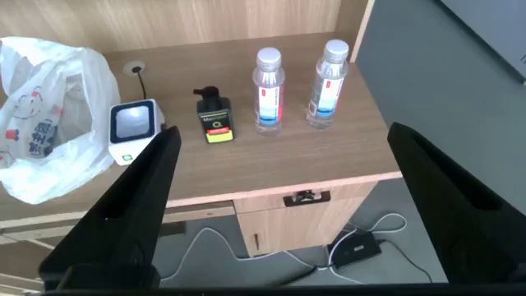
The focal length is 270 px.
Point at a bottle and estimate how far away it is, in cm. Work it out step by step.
Location: (331, 65)
Opposite edges: (314, 81), (341, 87)
Size in the image = sqrt((341 - 314)^2 + (87 - 81)^2) = 28 px
Real size: about 4.9 cm
Distance = focal length * real size / size in the image = 270 * 4.9 / 28 = 47.2 cm
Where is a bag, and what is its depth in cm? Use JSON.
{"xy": [59, 83], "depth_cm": 61.7}
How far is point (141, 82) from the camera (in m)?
0.681
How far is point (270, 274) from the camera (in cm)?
112.3
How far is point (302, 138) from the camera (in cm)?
60.0
